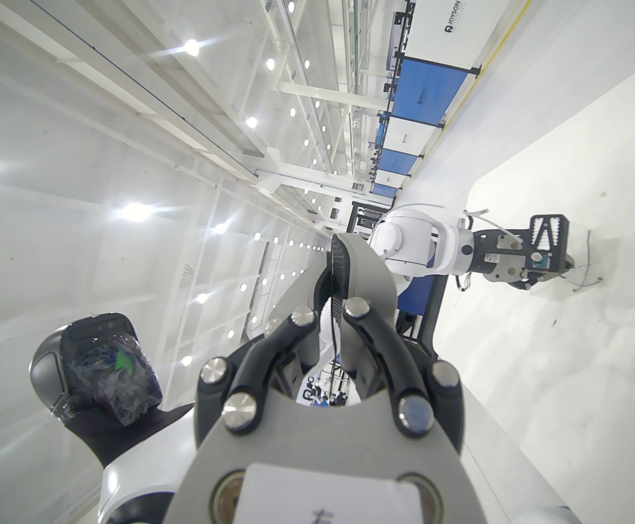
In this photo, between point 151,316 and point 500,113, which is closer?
point 500,113

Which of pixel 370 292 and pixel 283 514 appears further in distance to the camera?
pixel 370 292

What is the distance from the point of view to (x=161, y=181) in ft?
10.625

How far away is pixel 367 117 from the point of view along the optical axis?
5.272 m

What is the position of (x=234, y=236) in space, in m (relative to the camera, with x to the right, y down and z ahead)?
(-1.864, -0.327, 5.003)

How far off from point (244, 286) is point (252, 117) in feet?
12.205

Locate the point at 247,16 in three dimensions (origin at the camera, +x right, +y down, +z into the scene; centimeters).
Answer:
(-117.9, -364.1, 346.0)

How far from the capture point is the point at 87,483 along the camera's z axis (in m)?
2.804

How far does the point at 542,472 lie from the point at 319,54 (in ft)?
20.672

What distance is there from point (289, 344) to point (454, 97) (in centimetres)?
470.8

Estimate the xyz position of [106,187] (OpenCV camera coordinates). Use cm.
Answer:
(-255.2, -75.8, 263.3)

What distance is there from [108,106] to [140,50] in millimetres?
715

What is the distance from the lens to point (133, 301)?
10.744 feet

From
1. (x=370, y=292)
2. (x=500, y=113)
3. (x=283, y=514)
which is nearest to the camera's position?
(x=283, y=514)

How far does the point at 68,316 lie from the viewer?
8.408 ft

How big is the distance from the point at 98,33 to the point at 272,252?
16.486 ft

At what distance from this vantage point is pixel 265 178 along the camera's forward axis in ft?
16.186

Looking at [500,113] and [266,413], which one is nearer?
[266,413]

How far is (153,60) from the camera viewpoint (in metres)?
2.608

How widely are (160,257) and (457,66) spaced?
16.711ft

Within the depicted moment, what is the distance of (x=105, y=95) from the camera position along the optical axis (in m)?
2.352

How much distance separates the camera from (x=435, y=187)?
3.675 m

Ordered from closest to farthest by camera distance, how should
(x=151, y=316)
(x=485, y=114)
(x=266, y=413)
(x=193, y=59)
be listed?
(x=266, y=413) < (x=485, y=114) < (x=193, y=59) < (x=151, y=316)
